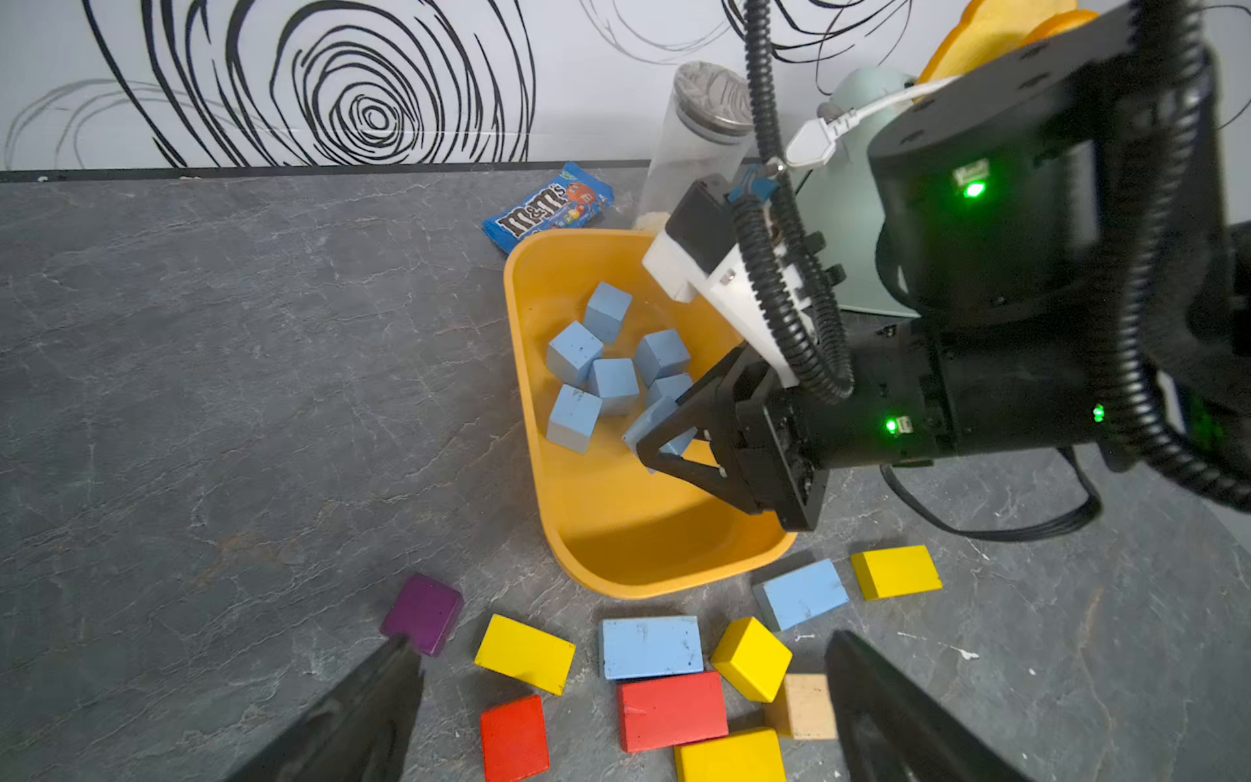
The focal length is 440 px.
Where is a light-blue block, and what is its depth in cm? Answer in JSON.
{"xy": [649, 647], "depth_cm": 25.6}
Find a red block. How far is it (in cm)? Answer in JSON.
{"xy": [671, 709], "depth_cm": 24.4}
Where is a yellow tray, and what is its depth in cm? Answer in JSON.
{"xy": [640, 535], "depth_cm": 29.7}
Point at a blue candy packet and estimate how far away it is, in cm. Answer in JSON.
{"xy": [575, 197], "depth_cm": 42.8}
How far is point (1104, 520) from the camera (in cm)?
42.2
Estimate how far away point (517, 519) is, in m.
0.285
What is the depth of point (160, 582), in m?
0.226
